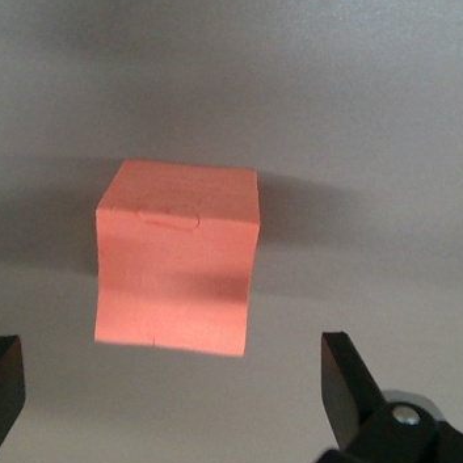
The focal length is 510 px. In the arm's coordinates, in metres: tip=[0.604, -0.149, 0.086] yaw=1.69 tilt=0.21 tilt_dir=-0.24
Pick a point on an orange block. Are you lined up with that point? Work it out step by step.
Orange block: at (175, 224)
Spot straight below the gripper: (184, 286)
Gap right in the image ≈ -0.002 m
Gap up in the image ≈ 0.025 m
Image right, in the arm's axes = (cos(yaw), sin(yaw)) = (cos(1.69), sin(1.69)) = (-0.119, 0.993)
Image up, in the arm's axes = (-sin(yaw), cos(yaw)) = (-0.993, -0.119)
Move = gap right * image right + gap up * image up = -0.002 * (-0.119, 0.993) + 0.025 * (-0.993, -0.119) = (-0.025, -0.005) m
Target = tip + move = (0.604, -0.149) + (-0.025, -0.005) = (0.579, -0.154) m
Distance to move = sqrt((-0.025)^2 + (-0.005)^2) = 0.025 m
Lined up (within 0.02 m)? 0.025 >= 0.02, so no
